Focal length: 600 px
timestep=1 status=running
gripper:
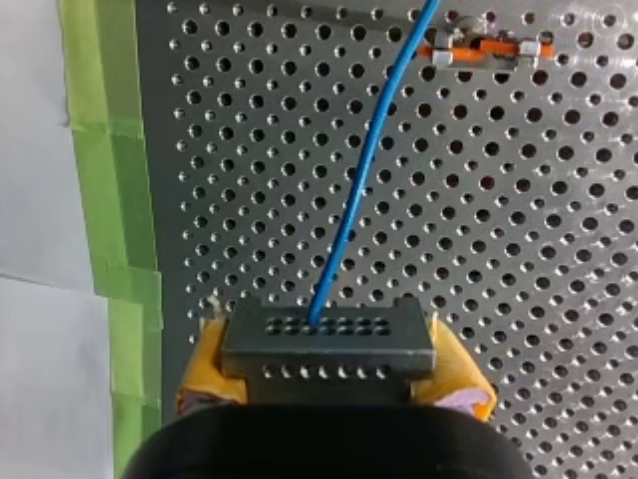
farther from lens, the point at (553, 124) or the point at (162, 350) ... The point at (162, 350).
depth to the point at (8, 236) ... 43.5 centimetres.
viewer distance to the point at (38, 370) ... 47.8 centimetres.
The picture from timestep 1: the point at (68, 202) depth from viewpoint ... 41.4 centimetres.
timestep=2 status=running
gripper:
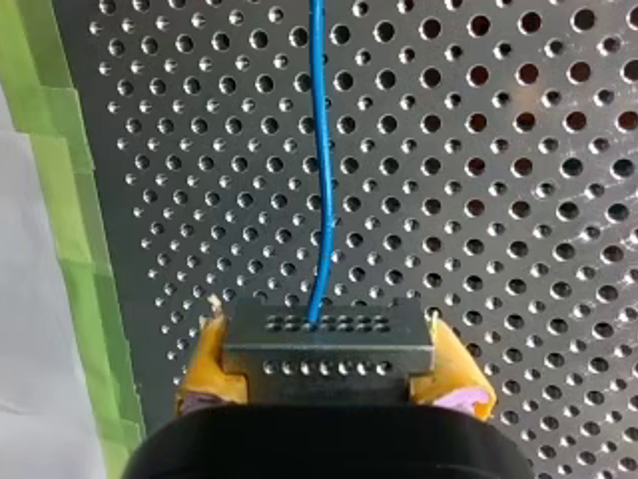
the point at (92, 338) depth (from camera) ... 40.9 centimetres.
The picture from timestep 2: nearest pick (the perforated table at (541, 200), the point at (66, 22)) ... The perforated table at (541, 200).
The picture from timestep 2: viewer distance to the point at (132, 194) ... 34.7 centimetres.
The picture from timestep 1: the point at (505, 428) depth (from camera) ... 41.3 centimetres.
